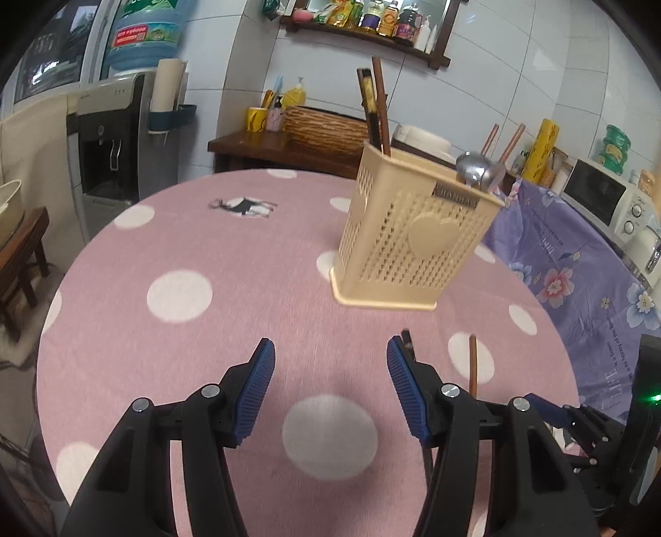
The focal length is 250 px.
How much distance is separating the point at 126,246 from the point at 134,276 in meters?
0.064

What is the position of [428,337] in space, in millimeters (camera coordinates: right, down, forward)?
(106, 66, 258)

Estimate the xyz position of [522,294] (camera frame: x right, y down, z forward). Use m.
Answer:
(0.383, 0.035, 0.401)

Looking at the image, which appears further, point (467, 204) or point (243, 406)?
point (467, 204)

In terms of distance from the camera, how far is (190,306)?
0.211 m

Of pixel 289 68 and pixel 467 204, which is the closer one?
pixel 467 204

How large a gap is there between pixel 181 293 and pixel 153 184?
2.407 ft

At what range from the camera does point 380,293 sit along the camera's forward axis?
264 mm

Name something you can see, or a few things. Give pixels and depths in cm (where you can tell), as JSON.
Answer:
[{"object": "wooden stool", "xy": [21, 248]}, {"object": "dark side table", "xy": [281, 149], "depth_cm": 73.0}, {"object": "beige slotted utensil holder", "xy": [413, 236], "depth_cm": 21.5}, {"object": "microwave", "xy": [599, 194]}, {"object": "metal spoon", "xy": [475, 167], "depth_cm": 23.1}, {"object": "pink dotted round table", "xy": [178, 248], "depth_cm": 26.4}]

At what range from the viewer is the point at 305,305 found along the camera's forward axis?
25.2cm

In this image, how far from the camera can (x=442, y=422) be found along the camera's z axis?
0.212 feet

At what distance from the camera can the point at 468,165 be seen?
23.5cm

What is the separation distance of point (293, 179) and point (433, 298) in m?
0.391

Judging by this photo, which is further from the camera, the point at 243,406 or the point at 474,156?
the point at 474,156

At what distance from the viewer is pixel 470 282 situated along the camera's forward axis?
1.229ft

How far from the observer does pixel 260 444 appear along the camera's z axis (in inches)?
5.51

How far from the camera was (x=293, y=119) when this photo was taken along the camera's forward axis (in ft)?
2.329

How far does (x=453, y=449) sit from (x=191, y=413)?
7.6 centimetres
